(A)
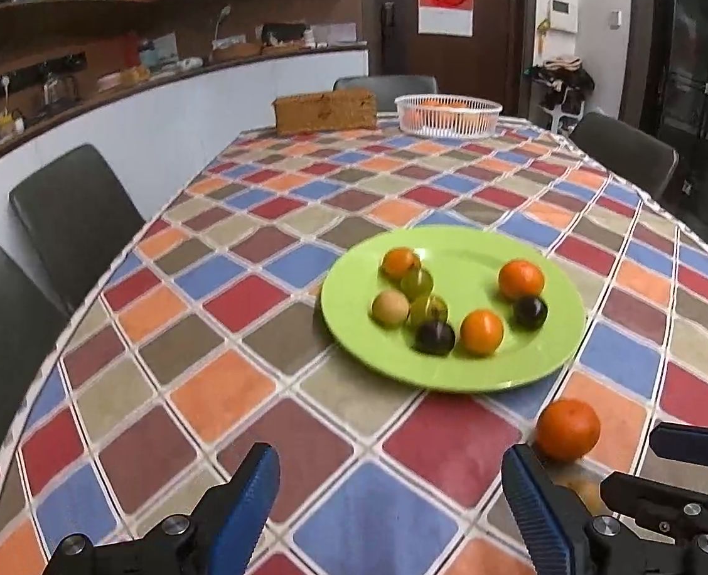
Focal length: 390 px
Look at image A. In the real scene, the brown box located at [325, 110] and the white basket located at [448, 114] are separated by 296 millimetres, point to point.
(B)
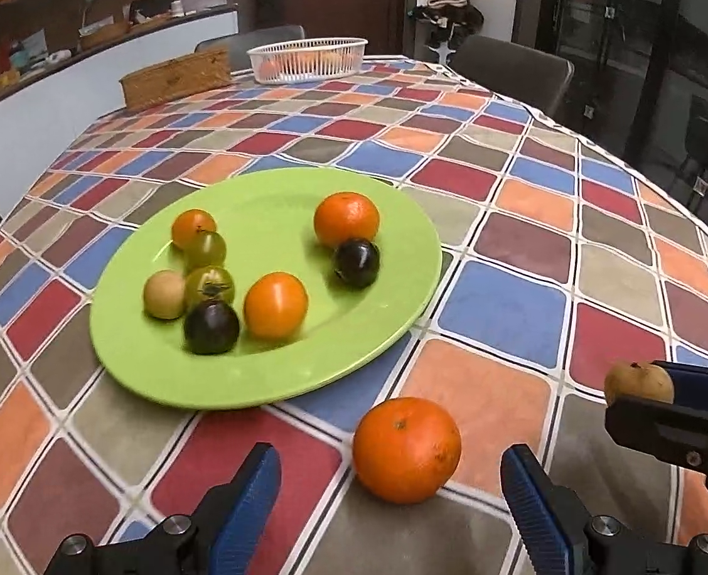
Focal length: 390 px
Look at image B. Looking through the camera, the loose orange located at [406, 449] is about 118 millimetres away.
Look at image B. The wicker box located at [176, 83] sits 716 millimetres from the camera.
